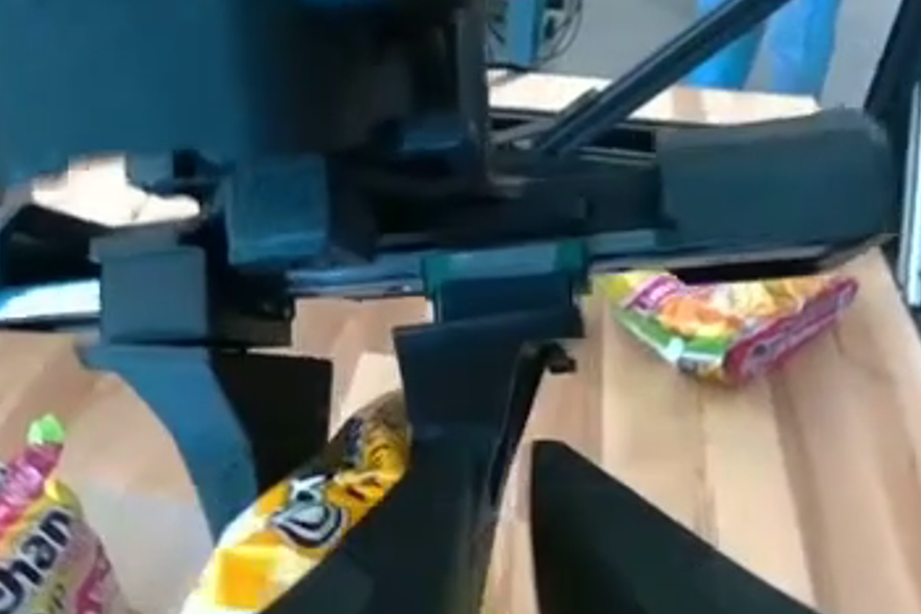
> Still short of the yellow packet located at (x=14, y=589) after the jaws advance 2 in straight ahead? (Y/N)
Y
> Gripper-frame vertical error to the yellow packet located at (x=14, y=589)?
It's 3.7 in down in the gripper's frame.
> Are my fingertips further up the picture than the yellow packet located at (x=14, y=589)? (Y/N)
Y.
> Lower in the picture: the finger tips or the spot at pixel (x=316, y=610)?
The spot at pixel (x=316, y=610) is lower in the picture.
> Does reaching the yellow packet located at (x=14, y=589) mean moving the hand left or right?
Looks like left.
